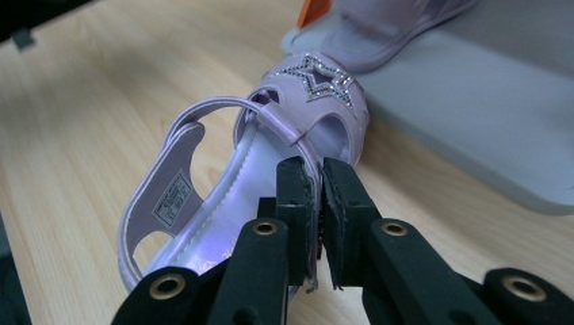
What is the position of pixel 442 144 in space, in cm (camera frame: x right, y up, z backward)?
(9.7, 1.1, -18.3)

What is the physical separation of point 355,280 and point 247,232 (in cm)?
3.2

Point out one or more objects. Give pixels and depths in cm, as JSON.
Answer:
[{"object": "lilac sandal", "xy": [224, 197], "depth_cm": 16.5}]

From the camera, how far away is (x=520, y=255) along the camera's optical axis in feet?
0.484

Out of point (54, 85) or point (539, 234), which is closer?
point (539, 234)

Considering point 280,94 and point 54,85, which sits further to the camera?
point 54,85

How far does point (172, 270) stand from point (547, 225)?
187 millimetres

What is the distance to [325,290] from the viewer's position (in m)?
0.151

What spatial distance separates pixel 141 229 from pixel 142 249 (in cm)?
7.3

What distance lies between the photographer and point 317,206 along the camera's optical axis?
0.299 feet

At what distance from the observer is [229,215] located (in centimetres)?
16.0

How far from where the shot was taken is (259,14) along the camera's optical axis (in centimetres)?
31.8

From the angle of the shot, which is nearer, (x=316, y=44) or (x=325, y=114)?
(x=325, y=114)

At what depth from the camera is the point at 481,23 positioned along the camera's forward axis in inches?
9.61

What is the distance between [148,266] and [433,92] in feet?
0.710

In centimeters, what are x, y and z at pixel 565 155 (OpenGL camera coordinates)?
(15.8, 0.4, -16.6)

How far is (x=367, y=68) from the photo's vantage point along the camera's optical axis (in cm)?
22.3

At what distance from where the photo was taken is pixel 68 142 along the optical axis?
0.808ft
